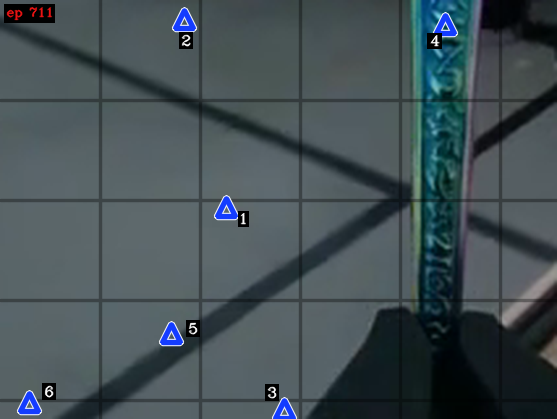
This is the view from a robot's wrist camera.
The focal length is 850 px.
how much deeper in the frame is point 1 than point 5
1.4 feet
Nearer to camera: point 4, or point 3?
Point 4
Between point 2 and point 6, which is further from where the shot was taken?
Point 2
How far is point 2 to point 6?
7.1 feet
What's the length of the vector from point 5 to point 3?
1.2 feet
